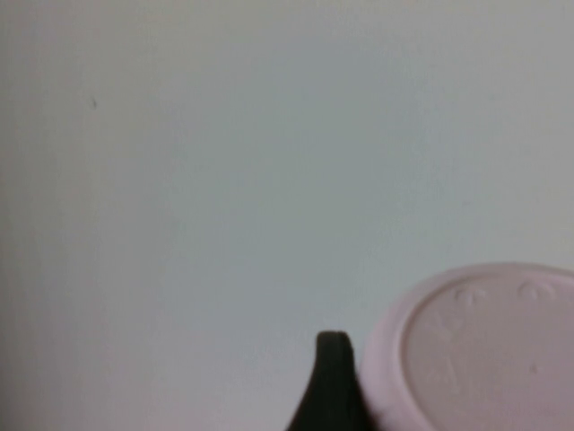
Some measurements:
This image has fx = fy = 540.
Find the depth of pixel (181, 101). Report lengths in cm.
43
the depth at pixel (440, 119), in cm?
36
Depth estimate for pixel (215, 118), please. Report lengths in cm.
42
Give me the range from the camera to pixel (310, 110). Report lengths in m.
0.39
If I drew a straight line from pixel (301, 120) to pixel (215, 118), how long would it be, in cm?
7
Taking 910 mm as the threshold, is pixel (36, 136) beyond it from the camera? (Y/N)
N
